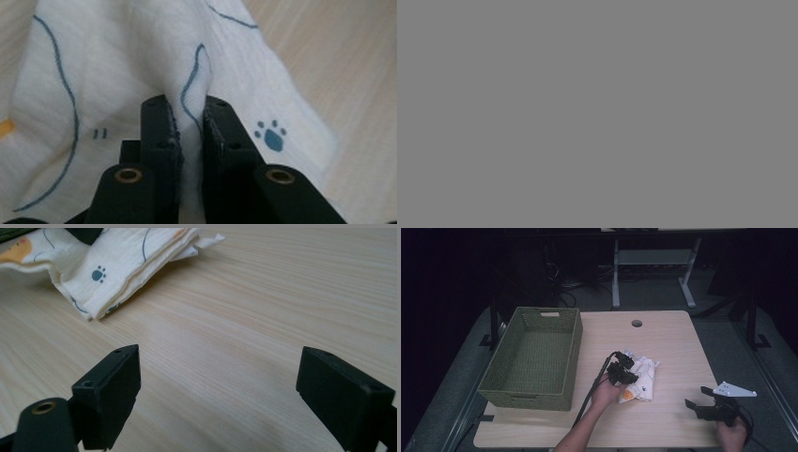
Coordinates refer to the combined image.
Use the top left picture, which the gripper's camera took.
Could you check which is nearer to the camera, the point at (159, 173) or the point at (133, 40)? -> The point at (159, 173), by the look of it.
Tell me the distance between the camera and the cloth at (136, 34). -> Roughly 10.4 centimeters.
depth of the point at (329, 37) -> It's about 19.9 centimeters away.
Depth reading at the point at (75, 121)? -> Close to 10.9 centimeters.
